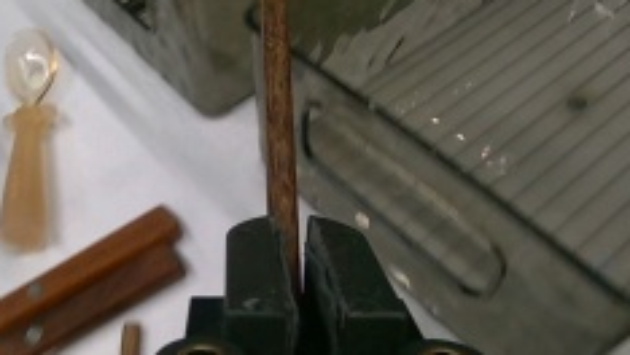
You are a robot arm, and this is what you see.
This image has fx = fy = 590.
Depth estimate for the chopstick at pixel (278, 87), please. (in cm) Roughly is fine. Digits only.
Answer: 12
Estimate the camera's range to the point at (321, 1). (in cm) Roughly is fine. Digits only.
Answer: 24
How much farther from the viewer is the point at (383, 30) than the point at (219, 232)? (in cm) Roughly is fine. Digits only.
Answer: 4
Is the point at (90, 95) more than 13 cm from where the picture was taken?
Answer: Yes
